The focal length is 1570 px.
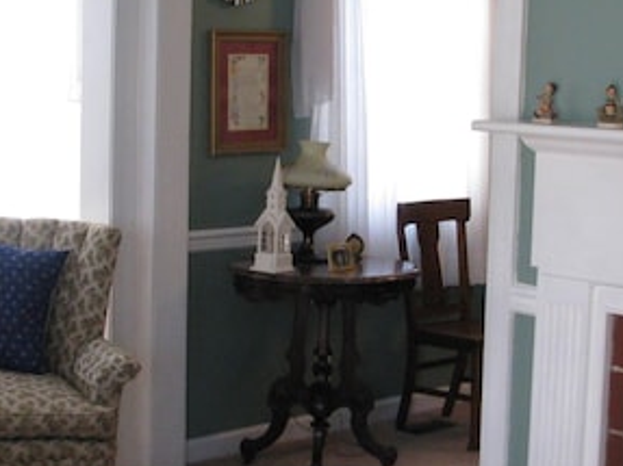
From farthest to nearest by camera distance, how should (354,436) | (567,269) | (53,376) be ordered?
(354,436), (53,376), (567,269)

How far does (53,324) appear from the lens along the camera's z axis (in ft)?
17.0

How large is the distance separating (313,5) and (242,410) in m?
1.56

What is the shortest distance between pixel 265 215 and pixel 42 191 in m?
1.38

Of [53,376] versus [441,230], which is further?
[441,230]

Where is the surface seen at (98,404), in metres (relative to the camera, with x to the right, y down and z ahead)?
(-0.64, 0.52, 4.76)

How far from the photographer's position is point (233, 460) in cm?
584

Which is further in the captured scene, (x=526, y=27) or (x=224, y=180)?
(x=224, y=180)

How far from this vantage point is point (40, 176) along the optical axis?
260 inches

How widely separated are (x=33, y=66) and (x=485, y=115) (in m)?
1.93

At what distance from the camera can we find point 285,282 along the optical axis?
544 centimetres

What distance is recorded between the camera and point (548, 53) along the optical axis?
4.22 metres

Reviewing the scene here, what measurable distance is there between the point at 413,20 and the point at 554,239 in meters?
2.61

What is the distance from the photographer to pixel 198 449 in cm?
580

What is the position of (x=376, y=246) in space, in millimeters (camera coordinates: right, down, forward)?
(269, 54, 6505)

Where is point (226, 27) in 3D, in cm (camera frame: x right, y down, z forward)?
(-31, -75, 577)

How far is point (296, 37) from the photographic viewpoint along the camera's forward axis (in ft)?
19.8

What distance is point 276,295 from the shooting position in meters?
5.55

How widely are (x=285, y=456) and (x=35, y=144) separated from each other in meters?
1.77

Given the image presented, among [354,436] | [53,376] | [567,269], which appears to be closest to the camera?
[567,269]

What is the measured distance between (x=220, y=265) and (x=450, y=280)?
1.33m

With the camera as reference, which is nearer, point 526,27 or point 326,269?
point 526,27

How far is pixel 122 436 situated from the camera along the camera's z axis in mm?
5627
